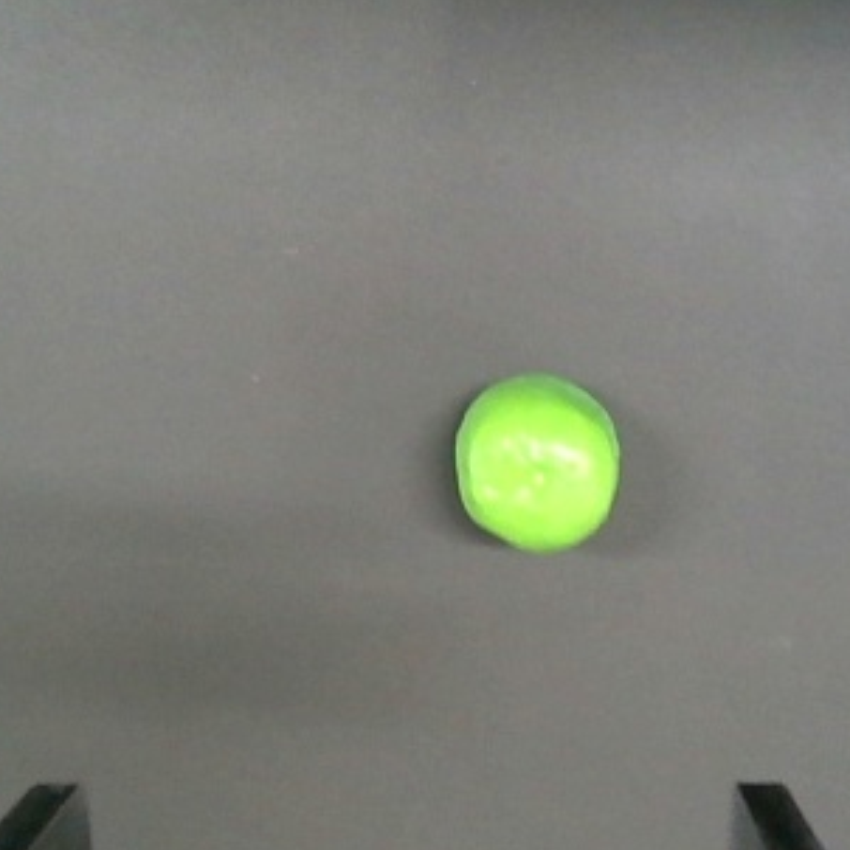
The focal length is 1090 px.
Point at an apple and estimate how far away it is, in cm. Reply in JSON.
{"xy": [536, 460], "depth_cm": 46.5}
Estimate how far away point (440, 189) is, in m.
0.52
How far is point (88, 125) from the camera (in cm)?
51.7
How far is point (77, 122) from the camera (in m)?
0.52
